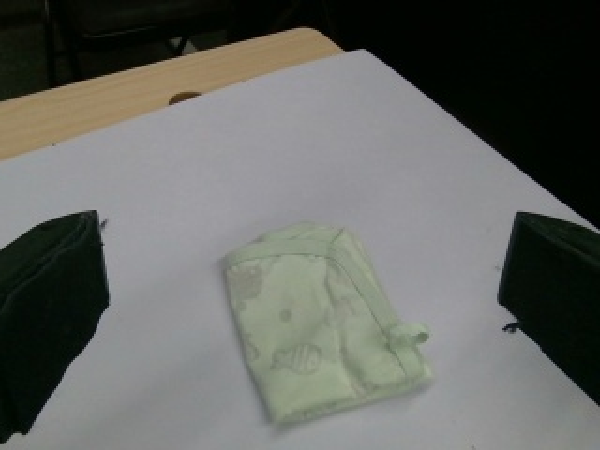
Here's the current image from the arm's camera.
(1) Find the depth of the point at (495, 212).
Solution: 0.409 m
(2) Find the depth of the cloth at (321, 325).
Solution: 0.274 m
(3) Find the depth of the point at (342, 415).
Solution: 0.263 m
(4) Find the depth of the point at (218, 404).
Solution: 0.248 m
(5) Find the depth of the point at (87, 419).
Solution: 0.225 m
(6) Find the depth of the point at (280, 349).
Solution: 0.268 m
